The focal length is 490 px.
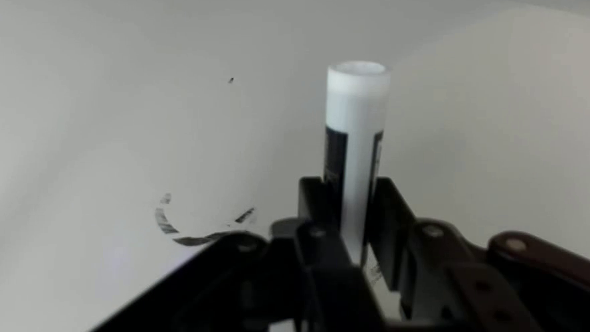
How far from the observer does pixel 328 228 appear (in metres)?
0.129

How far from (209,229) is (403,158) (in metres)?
0.131

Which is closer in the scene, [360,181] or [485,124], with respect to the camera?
[360,181]

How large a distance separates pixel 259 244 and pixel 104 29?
28.1 centimetres

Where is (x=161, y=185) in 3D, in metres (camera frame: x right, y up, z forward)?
(-0.069, -0.010, 0.249)

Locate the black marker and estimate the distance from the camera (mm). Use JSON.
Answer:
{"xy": [358, 100], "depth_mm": 143}

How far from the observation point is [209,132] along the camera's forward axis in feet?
0.932

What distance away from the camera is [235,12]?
0.394m

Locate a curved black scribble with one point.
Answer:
(194, 241)

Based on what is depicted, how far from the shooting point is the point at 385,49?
0.393 metres

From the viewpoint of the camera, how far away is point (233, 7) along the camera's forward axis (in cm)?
39.9

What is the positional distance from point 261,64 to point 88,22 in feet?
0.427

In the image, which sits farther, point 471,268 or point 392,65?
point 392,65

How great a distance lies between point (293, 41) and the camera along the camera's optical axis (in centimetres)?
37.8

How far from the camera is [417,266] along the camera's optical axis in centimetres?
12.1

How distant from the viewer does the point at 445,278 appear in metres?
0.103

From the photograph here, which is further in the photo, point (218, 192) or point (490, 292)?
point (218, 192)

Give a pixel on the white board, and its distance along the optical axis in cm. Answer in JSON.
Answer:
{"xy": [23, 115], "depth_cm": 26.6}

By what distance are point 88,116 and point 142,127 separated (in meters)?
0.032

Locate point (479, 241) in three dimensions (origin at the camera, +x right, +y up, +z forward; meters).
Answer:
(0.097, -0.039, 0.268)
